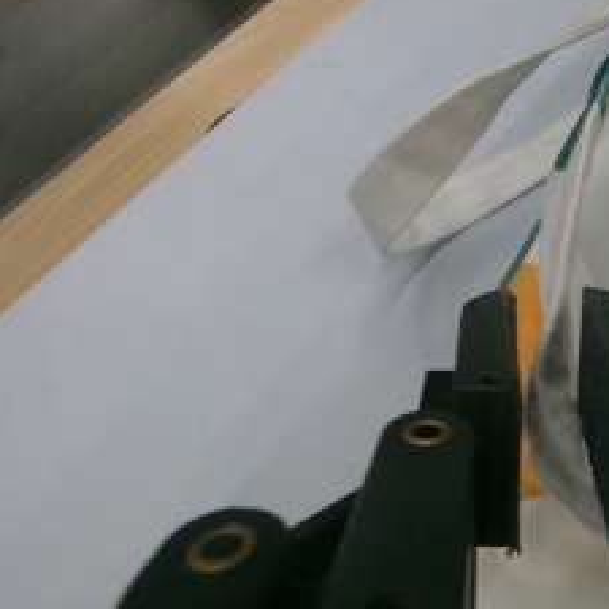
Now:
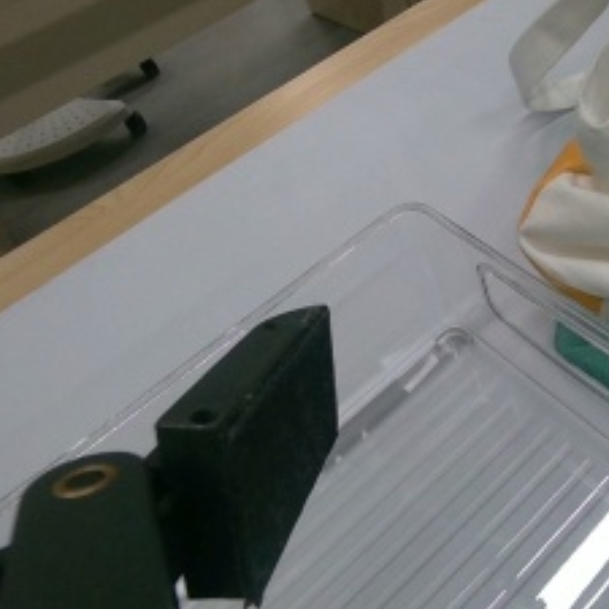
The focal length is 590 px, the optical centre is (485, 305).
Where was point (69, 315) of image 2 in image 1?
out of view
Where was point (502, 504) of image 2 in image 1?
out of view
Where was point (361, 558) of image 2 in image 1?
out of view
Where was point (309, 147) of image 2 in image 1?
[94, 307]
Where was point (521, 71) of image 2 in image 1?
[368, 216]
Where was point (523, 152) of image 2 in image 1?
[391, 317]
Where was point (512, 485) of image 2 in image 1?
out of view
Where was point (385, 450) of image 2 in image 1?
out of view
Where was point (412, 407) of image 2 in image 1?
out of view
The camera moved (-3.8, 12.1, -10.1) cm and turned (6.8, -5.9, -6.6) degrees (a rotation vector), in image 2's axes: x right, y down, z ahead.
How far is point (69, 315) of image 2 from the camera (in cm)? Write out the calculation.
Same point in image 1: out of view, so can't triangulate
Depth ≈ 33.3 cm
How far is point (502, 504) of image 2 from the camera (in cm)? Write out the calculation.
Same point in image 1: out of view, so can't triangulate
Depth ≈ 21.9 cm
